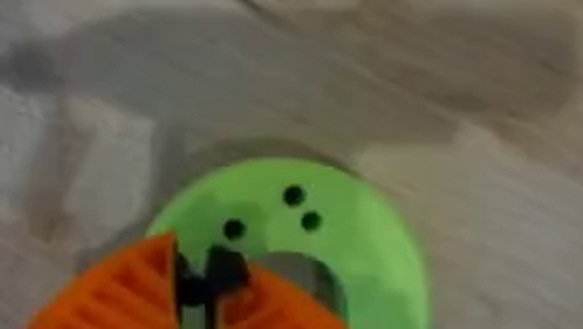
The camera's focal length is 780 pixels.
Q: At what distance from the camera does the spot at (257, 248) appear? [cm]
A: The camera is 20.3 cm from the spot at (257, 248).
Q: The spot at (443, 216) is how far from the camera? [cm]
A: Depth: 24.6 cm.
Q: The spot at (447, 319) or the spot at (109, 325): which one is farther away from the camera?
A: The spot at (447, 319) is more distant.
